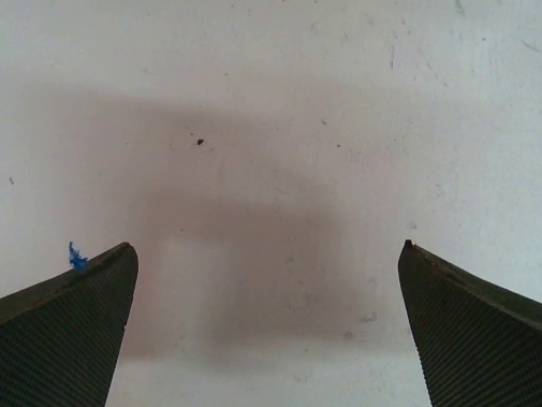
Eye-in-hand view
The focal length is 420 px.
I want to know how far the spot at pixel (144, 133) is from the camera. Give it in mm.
Maybe 203 millimetres.
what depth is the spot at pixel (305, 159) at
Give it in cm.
Roughly 20.3 centimetres.
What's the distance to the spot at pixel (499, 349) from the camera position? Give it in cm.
It's 8.5 centimetres away.
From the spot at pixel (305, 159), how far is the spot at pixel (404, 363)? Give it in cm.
Best guess: 10.1 centimetres.
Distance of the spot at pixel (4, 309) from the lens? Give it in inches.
The spot at pixel (4, 309) sits about 3.5 inches away.
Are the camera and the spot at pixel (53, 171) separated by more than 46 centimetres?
no
